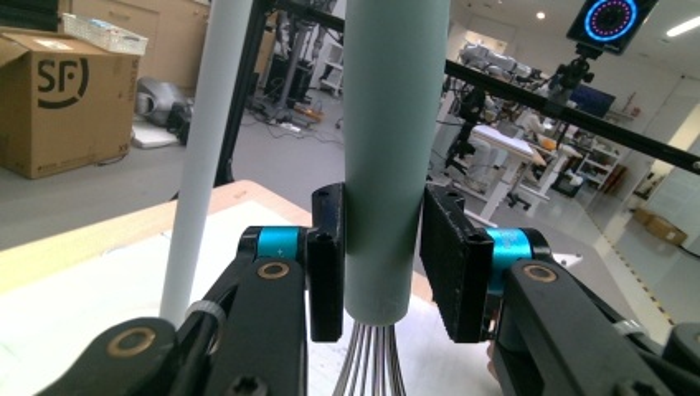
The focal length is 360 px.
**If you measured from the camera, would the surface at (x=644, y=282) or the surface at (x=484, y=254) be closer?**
the surface at (x=484, y=254)

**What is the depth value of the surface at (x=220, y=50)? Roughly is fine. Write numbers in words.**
nineteen centimetres

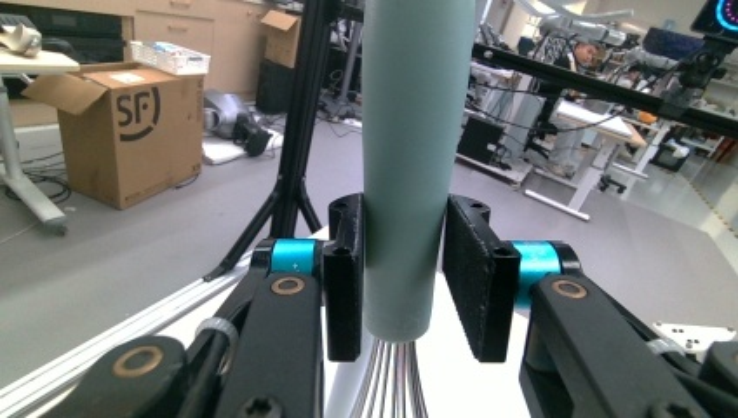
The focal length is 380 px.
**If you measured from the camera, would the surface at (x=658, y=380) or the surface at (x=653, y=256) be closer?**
the surface at (x=658, y=380)

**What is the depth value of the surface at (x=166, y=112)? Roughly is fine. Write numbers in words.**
one hundred sixty-five centimetres

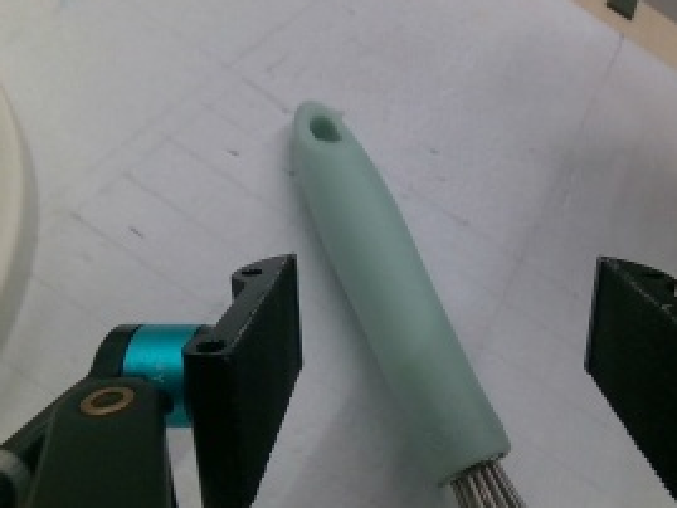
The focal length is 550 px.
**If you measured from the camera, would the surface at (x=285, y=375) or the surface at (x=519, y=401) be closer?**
the surface at (x=285, y=375)

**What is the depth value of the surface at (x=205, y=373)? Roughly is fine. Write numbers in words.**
seven centimetres

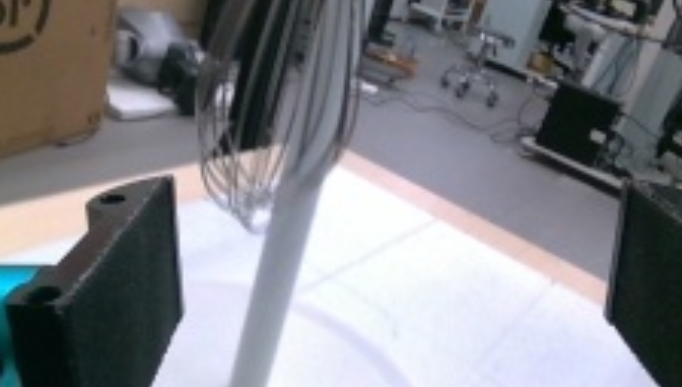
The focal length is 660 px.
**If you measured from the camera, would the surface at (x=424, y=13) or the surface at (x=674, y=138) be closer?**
the surface at (x=674, y=138)

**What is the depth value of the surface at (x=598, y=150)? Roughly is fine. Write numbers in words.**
three hundred nineteen centimetres

